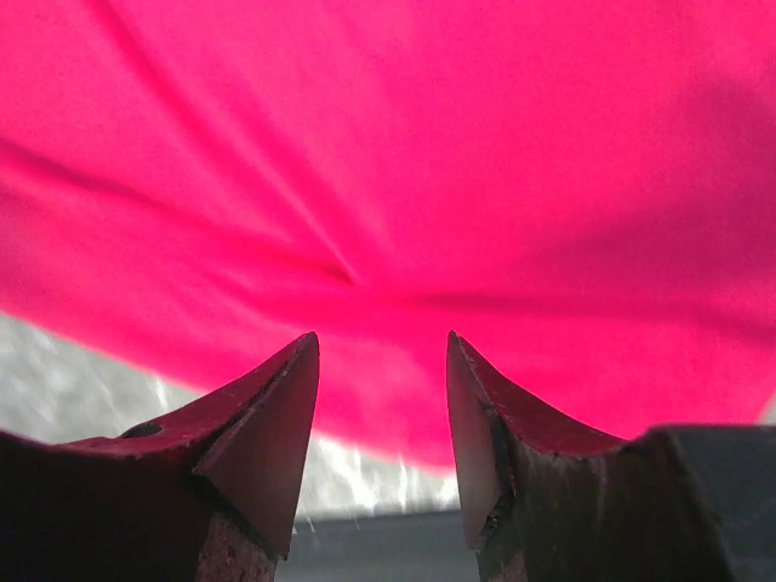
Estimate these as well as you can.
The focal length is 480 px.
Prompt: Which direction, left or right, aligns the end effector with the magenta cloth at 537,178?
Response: Right for the magenta cloth at 537,178.

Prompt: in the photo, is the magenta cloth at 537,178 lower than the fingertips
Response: No.

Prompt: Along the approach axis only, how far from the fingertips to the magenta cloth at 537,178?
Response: Approx. 7 centimetres.

